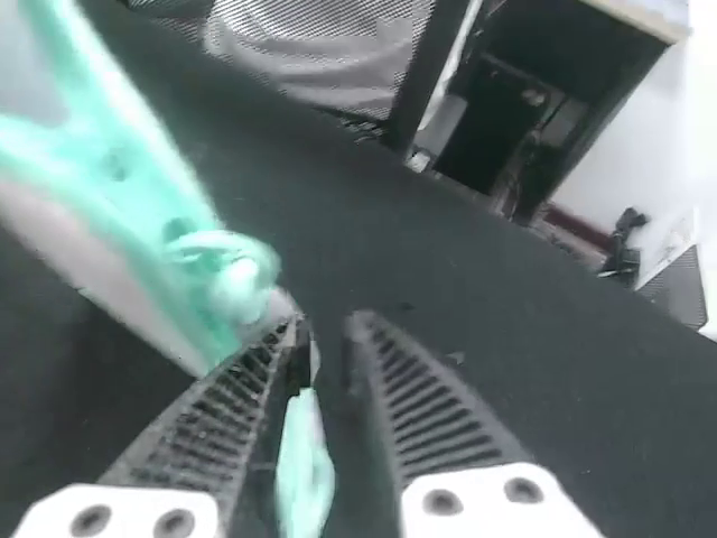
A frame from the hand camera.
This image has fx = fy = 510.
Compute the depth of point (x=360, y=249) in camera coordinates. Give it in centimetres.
around 36.9 cm

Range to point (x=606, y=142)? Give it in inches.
around 50.7 in

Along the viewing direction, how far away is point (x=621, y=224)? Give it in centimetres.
around 135.7 cm

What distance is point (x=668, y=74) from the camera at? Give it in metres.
around 1.153 m

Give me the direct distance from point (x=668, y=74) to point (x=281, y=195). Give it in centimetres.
around 115.1 cm

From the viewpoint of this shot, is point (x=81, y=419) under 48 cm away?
yes

